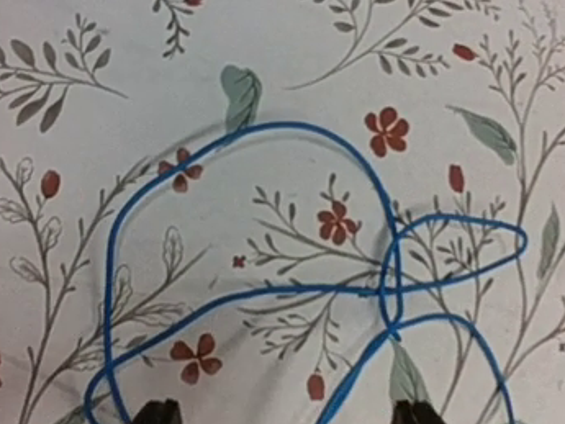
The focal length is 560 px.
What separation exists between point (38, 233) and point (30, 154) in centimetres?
2.3

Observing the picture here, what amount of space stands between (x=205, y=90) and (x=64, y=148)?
0.152 ft

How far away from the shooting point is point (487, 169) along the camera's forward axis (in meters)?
0.19

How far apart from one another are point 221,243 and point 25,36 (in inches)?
3.51

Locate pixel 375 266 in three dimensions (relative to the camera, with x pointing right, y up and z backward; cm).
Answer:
(2.9, -1.7, -17.1)

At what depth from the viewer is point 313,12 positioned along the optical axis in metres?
0.18

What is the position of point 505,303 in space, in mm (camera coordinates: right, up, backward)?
(76, -33, -180)

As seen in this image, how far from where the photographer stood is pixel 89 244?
0.499 feet

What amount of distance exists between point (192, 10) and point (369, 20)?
0.204 feet

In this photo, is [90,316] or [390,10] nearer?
[90,316]

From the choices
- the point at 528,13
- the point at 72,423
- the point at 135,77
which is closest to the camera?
the point at 72,423

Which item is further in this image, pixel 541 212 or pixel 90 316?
pixel 541 212

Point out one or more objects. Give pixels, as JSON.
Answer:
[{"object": "blue cable", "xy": [393, 285]}]

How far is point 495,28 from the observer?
20.0 centimetres

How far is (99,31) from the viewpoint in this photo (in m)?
0.16

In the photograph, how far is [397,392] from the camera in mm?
166

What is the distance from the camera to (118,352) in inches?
5.87

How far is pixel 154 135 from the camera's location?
16.2cm
